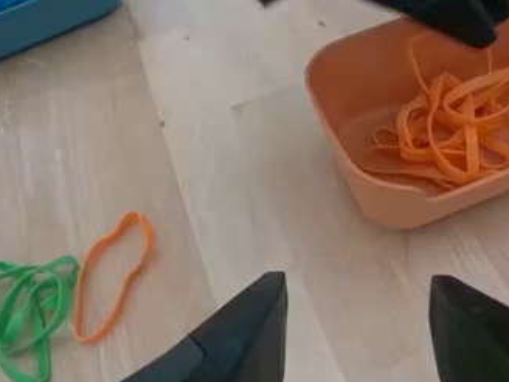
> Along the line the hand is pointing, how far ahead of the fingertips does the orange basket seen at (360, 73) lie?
19.7 cm
